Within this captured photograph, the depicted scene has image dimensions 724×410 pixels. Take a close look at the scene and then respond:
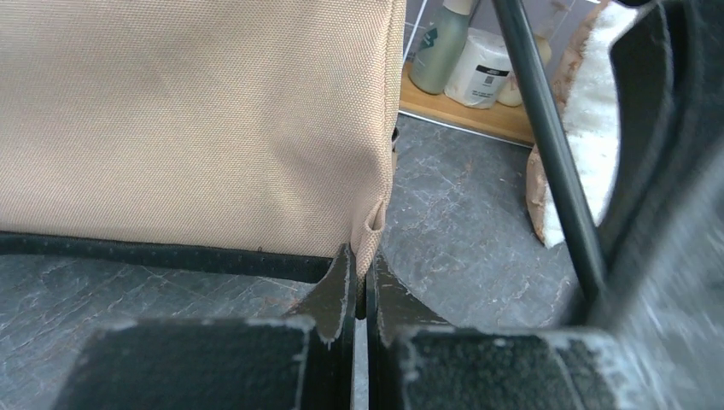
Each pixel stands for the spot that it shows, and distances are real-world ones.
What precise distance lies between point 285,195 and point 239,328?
0.119 meters

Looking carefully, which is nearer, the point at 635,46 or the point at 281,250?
the point at 635,46

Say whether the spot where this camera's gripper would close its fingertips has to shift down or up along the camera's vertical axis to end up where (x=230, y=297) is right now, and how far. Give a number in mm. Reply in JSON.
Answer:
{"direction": "down", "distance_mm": 66}

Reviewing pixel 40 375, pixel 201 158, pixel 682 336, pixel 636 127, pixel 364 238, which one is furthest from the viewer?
pixel 40 375

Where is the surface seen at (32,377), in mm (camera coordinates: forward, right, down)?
(261, -240, 123)

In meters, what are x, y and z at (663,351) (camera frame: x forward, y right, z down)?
(0.062, 0.051, 0.025)

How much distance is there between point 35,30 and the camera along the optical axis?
0.137m

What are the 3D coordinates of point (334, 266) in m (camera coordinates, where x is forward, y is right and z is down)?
(0.114, -0.010, 0.019)

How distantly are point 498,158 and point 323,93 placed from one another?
0.547 metres

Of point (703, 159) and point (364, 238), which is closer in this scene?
point (703, 159)

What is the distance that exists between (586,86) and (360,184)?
1.314ft

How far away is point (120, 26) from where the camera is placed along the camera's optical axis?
0.440ft

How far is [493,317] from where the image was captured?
40.4 centimetres

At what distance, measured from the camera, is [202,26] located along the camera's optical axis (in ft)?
0.438

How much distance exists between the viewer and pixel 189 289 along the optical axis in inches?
13.17

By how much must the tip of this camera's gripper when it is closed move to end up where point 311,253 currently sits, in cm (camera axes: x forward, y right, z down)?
(0.4, -2.2, 0.1)

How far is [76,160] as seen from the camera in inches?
6.02

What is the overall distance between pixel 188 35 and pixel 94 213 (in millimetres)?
87

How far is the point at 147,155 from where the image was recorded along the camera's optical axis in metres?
0.151

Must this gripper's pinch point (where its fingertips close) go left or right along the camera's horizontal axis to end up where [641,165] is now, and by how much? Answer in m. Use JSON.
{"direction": "right", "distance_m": 0.069}

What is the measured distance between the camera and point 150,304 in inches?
12.45

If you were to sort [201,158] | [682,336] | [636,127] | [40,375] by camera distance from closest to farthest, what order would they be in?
[682,336]
[636,127]
[201,158]
[40,375]

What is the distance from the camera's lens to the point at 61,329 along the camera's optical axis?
0.938 ft

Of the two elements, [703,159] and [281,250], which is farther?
[281,250]

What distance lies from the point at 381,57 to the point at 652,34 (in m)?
0.079

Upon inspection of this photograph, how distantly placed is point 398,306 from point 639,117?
0.277 feet

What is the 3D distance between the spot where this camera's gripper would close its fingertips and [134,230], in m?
0.100
